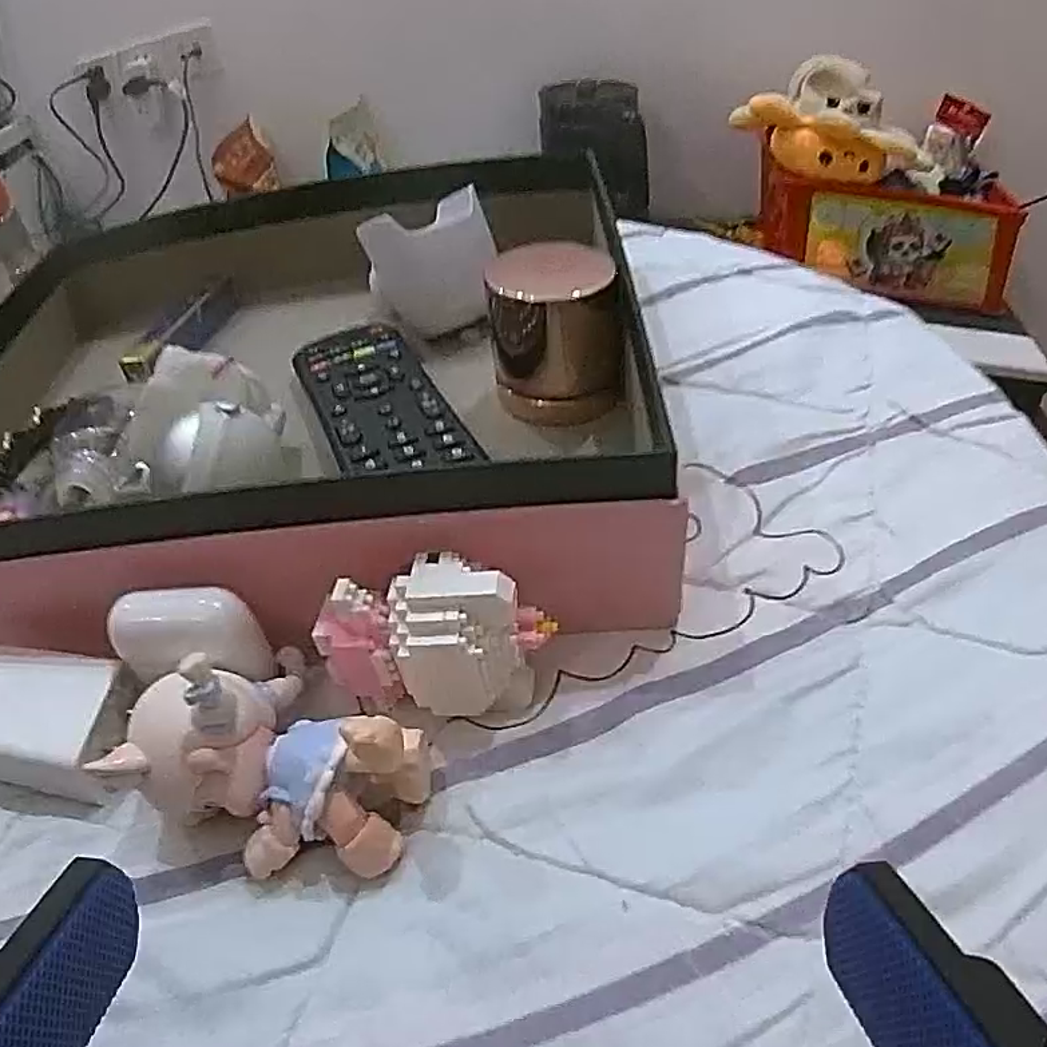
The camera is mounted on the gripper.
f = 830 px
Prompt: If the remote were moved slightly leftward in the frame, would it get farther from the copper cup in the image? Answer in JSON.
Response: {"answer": "yes"}

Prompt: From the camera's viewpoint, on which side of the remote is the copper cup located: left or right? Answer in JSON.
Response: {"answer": "right"}

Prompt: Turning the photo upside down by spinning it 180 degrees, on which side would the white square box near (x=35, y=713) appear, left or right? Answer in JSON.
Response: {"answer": "right"}

